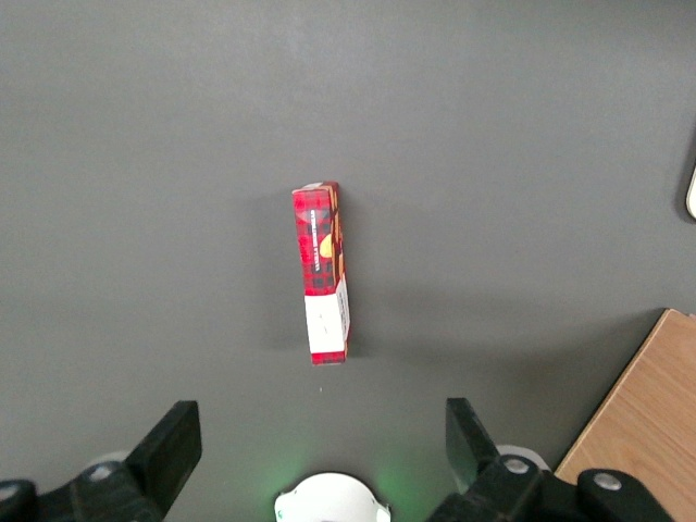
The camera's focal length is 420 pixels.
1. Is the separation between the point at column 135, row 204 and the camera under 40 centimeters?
no
